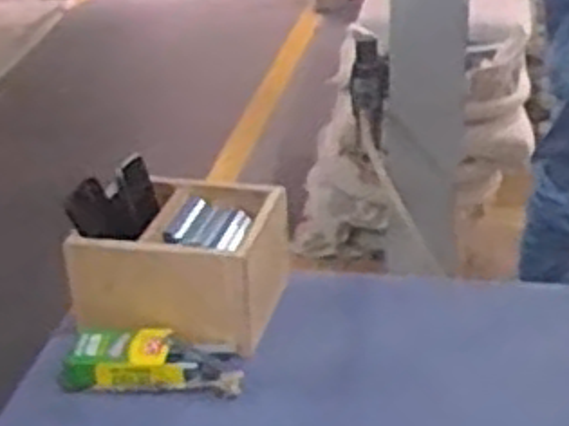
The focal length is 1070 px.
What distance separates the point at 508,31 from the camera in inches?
109.86

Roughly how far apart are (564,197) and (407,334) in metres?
0.513

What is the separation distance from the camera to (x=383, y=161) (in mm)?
1922

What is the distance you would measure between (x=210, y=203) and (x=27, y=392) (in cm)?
33.2

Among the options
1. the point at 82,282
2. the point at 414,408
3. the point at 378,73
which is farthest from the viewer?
the point at 378,73

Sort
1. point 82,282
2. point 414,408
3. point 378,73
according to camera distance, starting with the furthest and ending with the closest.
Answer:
point 378,73 → point 82,282 → point 414,408

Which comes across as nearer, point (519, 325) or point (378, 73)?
point (519, 325)

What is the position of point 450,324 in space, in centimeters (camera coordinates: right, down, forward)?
(19.1, 12.8, 124.9)

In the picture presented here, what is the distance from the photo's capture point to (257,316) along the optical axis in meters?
1.238

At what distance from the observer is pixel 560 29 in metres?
1.578

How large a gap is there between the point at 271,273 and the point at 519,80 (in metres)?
1.518

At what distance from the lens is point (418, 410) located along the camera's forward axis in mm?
1108

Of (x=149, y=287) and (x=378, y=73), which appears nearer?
(x=149, y=287)

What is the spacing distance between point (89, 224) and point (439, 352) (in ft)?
1.404

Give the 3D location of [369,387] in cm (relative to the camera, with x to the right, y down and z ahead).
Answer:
(9.2, 18.9, 116.1)

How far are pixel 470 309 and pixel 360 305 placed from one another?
136 millimetres

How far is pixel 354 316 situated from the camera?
129.9cm

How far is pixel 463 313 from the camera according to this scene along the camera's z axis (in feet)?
4.152

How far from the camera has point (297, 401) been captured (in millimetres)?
1143

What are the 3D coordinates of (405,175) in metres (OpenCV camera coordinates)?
(0.221, -0.067, 1.987)

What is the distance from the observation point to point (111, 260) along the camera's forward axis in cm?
121.4

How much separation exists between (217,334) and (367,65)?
2.457 ft

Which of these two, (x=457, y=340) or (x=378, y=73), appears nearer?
(x=457, y=340)
